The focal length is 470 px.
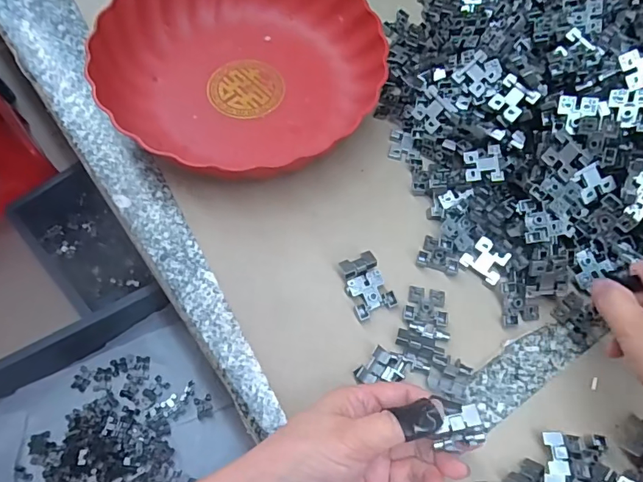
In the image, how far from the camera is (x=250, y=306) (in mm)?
356

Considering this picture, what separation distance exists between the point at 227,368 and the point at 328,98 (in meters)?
0.263

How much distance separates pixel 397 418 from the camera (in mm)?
252

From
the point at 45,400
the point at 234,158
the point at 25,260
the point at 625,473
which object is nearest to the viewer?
the point at 625,473

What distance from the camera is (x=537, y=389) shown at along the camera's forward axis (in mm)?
329

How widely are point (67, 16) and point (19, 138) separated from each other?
0.797m

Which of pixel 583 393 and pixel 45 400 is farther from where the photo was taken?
pixel 45 400

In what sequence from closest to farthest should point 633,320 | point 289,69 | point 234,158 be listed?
1. point 633,320
2. point 234,158
3. point 289,69

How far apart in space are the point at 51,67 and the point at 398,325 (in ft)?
1.326

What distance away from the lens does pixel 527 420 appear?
318mm

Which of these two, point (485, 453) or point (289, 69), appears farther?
point (289, 69)

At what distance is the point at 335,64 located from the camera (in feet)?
1.506

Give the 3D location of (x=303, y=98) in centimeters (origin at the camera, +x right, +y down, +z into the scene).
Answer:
(-1.6, -13.3, 45.4)

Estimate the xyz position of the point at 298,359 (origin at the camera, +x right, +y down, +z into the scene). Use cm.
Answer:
(-1.6, 8.6, 33.5)

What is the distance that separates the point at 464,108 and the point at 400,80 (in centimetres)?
7.5

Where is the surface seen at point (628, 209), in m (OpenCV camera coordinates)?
(0.225, -0.022, 0.343)

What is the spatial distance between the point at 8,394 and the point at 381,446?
0.964 meters

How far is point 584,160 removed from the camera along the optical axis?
0.351 metres

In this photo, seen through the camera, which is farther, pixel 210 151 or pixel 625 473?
pixel 210 151

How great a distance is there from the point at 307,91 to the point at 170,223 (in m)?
0.181

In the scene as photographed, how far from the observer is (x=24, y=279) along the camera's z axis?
4.573 ft

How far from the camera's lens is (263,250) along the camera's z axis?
0.381 meters

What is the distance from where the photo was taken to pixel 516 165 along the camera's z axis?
1.241 feet
